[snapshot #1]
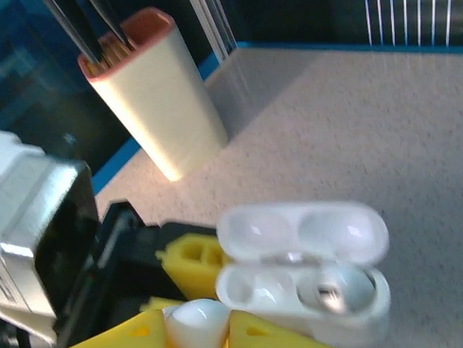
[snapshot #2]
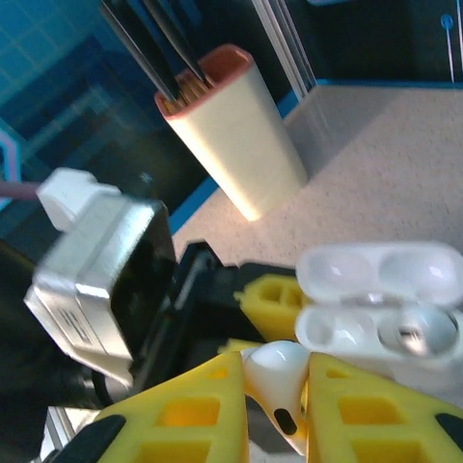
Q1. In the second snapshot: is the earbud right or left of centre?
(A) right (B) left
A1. (A)

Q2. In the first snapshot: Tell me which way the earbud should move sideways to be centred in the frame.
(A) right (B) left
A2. (B)

